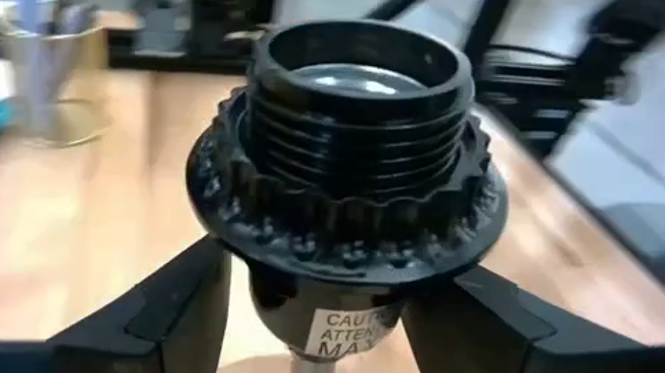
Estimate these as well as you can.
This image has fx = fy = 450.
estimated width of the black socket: 1.8 inches
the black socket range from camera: 2.6 inches
